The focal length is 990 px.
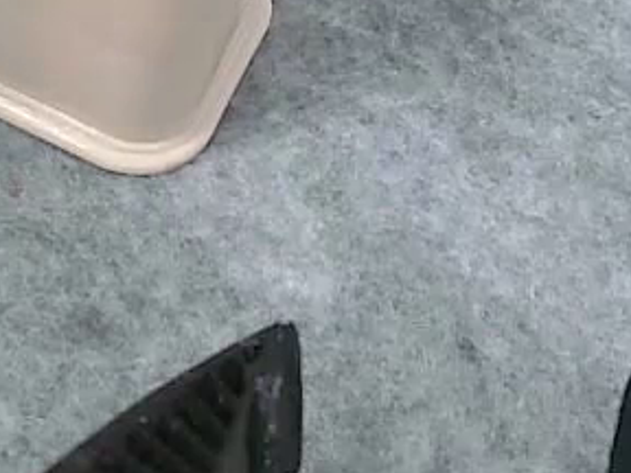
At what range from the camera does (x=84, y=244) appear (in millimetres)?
202

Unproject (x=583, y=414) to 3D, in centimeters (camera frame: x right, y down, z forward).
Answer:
(5.6, 3.7, 21.1)

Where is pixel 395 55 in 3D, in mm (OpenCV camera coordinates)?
(19, -44, 239)

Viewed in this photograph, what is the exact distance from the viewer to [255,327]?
0.665ft

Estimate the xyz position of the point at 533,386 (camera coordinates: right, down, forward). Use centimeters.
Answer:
(4.6, 3.1, 21.1)

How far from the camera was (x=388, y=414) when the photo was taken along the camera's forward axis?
0.201 metres

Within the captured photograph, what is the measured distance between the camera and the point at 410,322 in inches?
8.29

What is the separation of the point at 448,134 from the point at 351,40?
0.108 feet

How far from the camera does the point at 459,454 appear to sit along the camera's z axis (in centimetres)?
20.1

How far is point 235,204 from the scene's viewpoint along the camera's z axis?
0.213 metres

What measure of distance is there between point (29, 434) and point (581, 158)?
139 millimetres

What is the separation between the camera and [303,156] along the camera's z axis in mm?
221

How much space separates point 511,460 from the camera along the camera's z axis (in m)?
0.203

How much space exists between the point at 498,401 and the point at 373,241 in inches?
1.67

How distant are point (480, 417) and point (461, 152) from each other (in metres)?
0.062

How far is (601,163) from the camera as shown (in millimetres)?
240

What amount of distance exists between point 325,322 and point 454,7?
0.095 m
